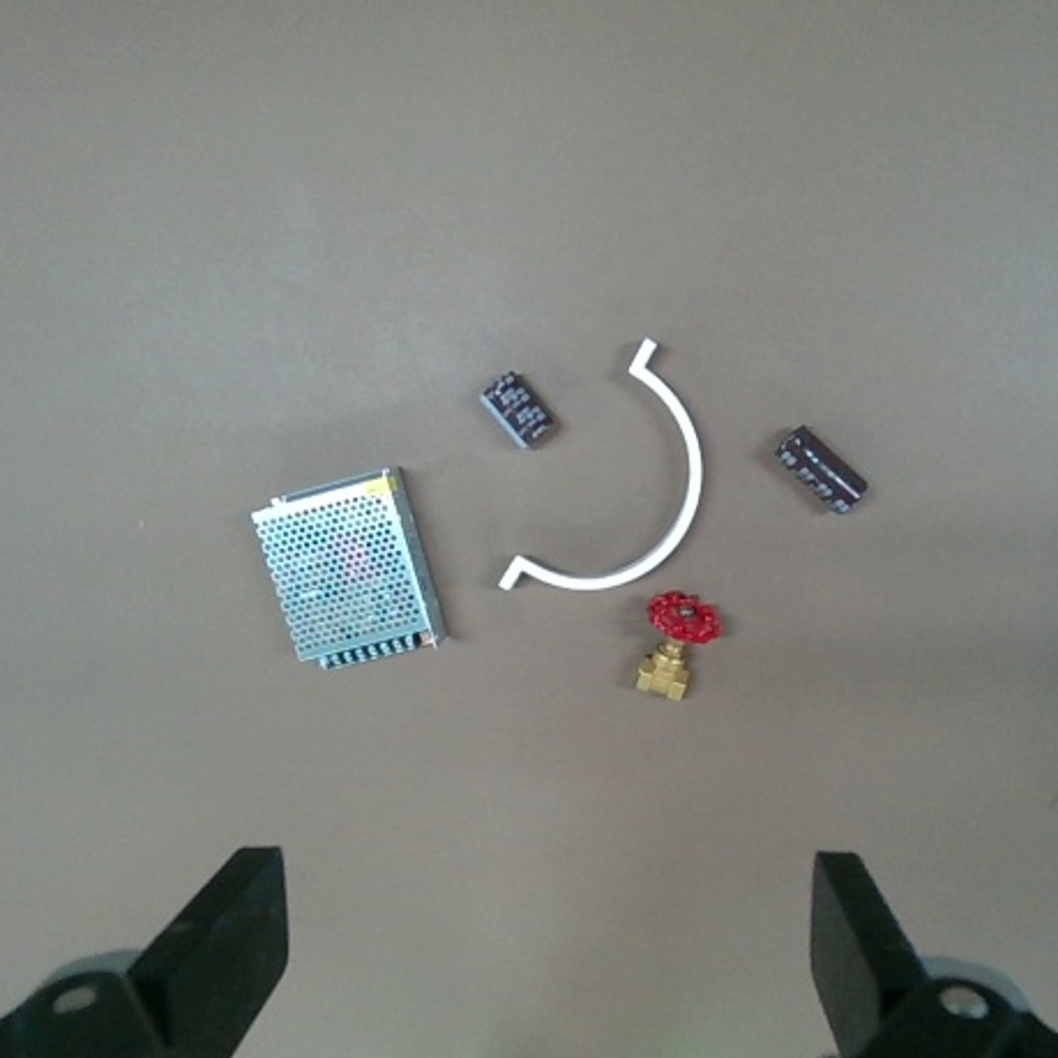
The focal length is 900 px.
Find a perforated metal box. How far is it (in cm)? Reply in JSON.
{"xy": [344, 552], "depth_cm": 61.5}
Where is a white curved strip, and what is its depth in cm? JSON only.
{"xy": [522, 565], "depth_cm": 62.4}
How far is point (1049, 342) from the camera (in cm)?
60.3
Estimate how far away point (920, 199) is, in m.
0.592
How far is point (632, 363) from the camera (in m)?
0.602
